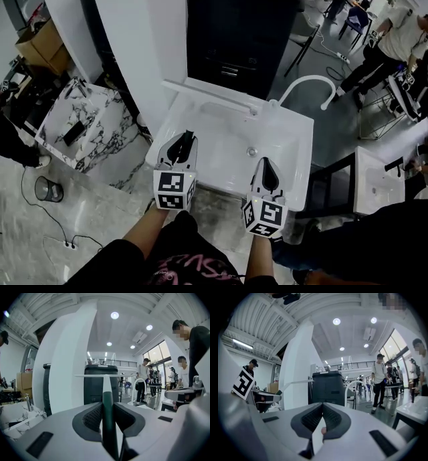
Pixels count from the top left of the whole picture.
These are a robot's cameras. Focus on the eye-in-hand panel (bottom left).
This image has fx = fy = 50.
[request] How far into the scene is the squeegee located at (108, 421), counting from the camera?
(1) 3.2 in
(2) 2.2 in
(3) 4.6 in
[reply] (1)
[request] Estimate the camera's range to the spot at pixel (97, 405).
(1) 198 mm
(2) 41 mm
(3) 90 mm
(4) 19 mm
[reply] (3)
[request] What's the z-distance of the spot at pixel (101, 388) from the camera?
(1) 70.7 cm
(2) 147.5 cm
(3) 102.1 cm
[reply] (1)
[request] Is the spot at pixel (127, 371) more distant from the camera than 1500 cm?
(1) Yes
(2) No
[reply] (2)
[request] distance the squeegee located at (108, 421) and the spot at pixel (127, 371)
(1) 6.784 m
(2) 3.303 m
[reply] (1)
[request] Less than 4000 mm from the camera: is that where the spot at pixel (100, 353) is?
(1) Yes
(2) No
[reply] (2)
